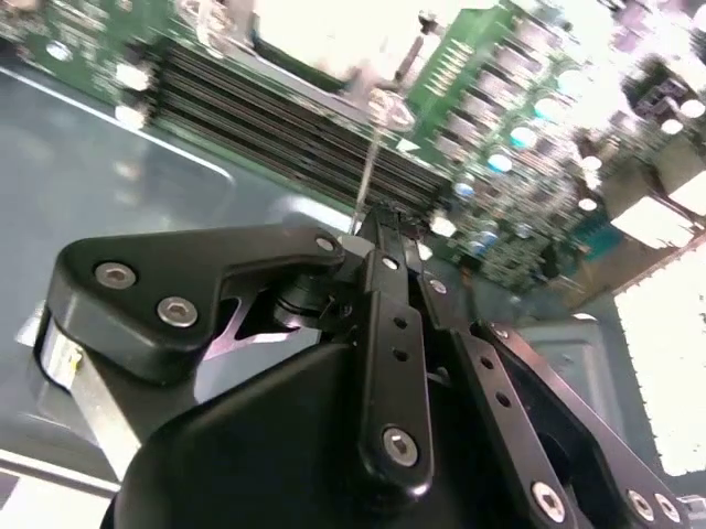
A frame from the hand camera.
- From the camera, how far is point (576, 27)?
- Roughly 15.0 cm.
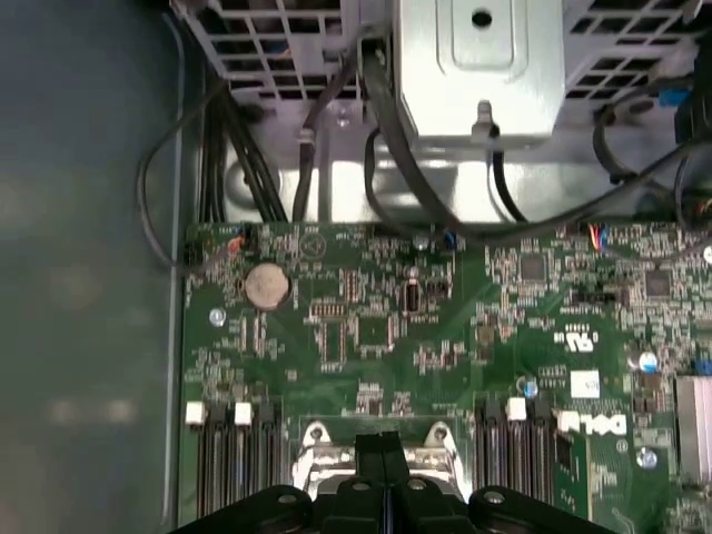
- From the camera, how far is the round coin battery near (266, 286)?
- Roughly 20.0 cm.
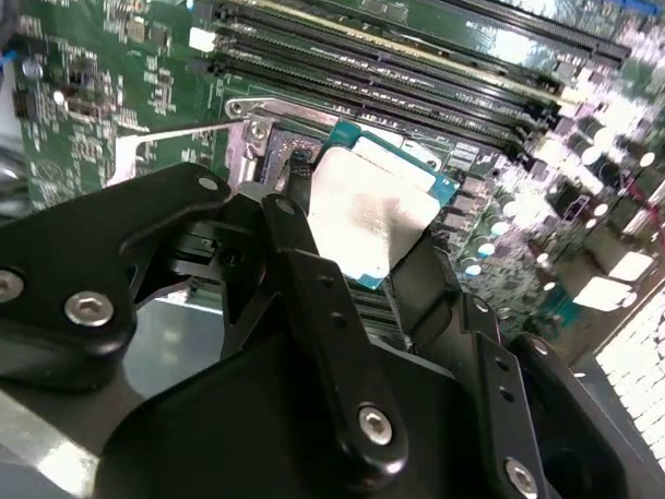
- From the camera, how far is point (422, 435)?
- Roughly 7.3 cm.
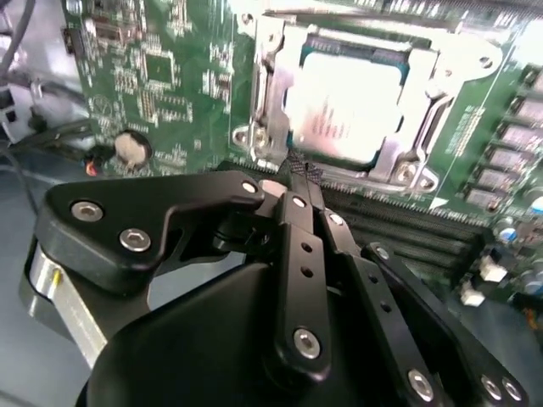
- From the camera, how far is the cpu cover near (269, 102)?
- Roughly 15.2 cm.
